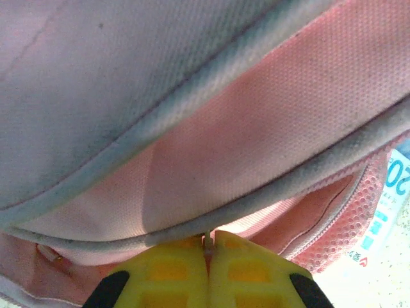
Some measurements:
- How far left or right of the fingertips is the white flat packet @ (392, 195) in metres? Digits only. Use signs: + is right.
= 0.163
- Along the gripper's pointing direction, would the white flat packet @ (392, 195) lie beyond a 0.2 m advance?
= No.
